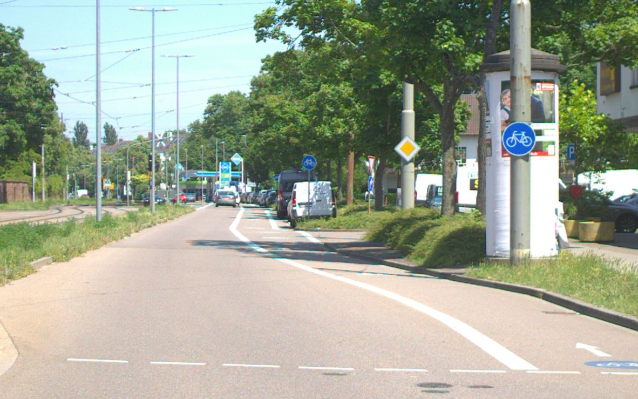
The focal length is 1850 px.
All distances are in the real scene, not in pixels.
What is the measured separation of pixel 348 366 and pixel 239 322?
495cm

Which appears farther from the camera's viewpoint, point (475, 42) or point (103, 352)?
point (475, 42)

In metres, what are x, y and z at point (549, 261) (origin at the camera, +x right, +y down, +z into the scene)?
(4.32, 1.15, 34.75)

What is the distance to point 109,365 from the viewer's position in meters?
16.4

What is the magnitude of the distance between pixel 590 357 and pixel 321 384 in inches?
154

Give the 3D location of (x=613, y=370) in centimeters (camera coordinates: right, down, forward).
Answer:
(272, 156, 1709)

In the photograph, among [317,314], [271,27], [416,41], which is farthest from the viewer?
[271,27]

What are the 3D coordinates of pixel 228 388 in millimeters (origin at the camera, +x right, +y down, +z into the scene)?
(-723, 1502, 14773)

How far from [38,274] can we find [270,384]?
16.2 m

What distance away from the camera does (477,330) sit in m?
21.2

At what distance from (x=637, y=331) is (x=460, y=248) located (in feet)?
52.6

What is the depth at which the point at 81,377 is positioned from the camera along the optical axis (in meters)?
15.3

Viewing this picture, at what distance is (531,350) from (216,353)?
3362 mm

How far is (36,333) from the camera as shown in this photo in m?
19.1

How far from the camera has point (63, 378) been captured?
49.8 ft

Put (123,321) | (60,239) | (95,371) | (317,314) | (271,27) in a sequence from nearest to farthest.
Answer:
1. (95,371)
2. (123,321)
3. (317,314)
4. (60,239)
5. (271,27)

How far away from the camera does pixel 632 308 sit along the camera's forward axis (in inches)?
954

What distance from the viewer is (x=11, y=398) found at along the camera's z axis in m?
13.7

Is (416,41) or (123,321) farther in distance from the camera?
(416,41)

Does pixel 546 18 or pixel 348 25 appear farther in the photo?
pixel 348 25

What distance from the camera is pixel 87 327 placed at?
20.3m

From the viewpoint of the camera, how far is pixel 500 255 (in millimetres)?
37084

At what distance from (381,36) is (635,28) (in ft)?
19.9
